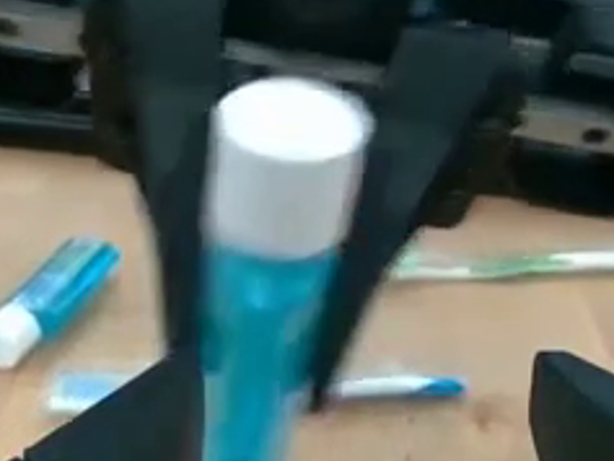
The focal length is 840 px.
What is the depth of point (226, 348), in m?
0.142
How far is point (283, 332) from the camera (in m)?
0.139
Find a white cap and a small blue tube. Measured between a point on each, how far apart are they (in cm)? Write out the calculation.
White cap: at (288, 123), depth ≈ 12.8 cm
Small blue tube: at (58, 291), depth ≈ 39.8 cm
Offset in the image plane ≈ 11.7 cm
Depth offset = 39.8 - 12.8 = 27.0 cm
Total distance = √(offset in the image plane² + depth offset²) = √(11.7² + 27.0²) = 29.4 cm
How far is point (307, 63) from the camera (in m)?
0.193
